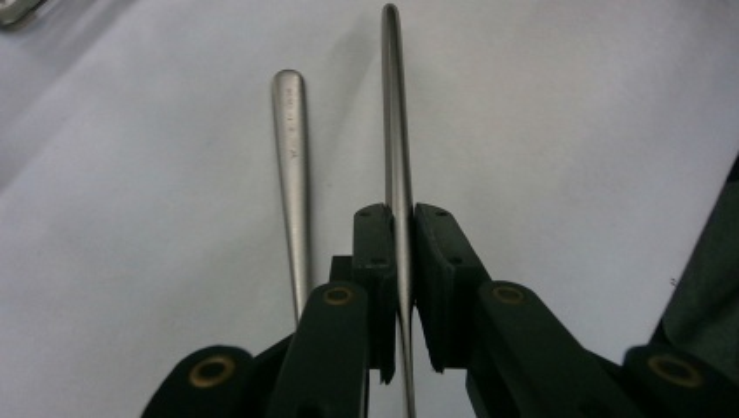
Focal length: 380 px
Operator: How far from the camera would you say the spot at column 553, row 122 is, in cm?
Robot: Its depth is about 16.5 cm.
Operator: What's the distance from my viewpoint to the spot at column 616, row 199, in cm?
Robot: Estimated at 16.3 cm.
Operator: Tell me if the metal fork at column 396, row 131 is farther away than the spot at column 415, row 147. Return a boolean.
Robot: False
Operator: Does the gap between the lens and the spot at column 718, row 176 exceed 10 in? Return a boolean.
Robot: False
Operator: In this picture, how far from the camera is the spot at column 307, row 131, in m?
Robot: 0.153 m.
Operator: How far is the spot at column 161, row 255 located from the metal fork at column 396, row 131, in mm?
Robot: ~101 mm
